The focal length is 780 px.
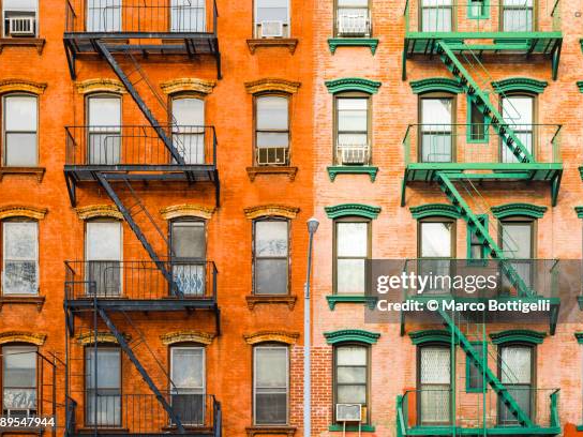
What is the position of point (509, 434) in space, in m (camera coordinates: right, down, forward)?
(5.29, 5.24, 18.80)

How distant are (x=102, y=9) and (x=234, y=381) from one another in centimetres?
1036

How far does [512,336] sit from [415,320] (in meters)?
2.50

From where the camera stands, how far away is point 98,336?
19.9m

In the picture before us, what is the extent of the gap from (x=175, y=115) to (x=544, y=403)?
1205cm

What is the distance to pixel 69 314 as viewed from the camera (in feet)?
64.1

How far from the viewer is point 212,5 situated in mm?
20431

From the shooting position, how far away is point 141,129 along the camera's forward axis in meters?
20.2

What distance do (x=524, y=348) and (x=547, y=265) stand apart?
2.23m

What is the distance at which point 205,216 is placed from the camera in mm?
20059

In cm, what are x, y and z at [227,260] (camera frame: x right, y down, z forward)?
(-164, 109, 2010)

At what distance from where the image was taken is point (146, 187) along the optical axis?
20.1 metres

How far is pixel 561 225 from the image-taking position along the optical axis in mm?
19926

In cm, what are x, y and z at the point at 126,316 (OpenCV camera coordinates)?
(-417, 248, 1980)

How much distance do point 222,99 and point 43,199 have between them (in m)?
5.32

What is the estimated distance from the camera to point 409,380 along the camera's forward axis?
1976 centimetres

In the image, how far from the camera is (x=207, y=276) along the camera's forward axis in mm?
19932

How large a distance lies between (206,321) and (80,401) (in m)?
3.77
